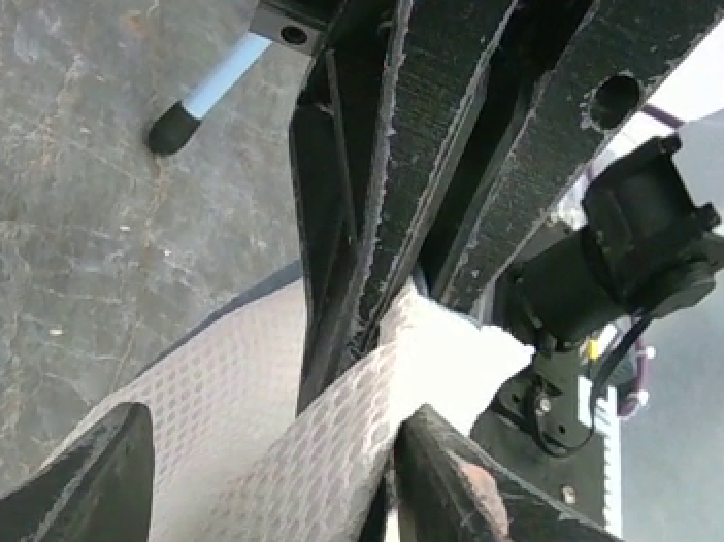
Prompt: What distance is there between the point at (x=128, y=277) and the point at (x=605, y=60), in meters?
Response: 0.314

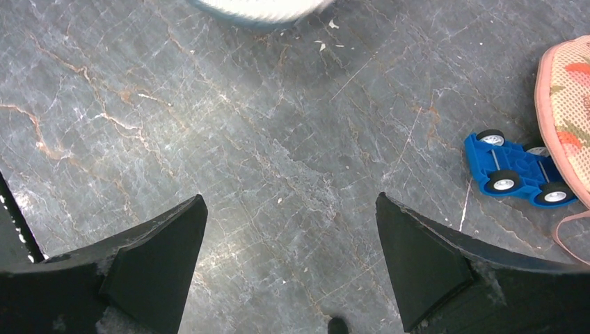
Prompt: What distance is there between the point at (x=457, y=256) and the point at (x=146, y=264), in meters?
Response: 0.088

